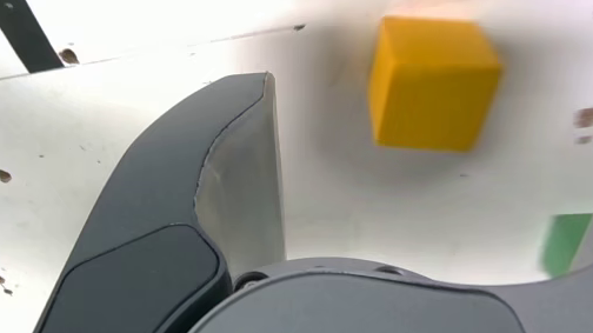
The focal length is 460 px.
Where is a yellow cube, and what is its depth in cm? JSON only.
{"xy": [438, 67], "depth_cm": 16.4}
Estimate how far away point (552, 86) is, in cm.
21.1
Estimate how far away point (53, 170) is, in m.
0.268
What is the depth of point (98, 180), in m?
0.270
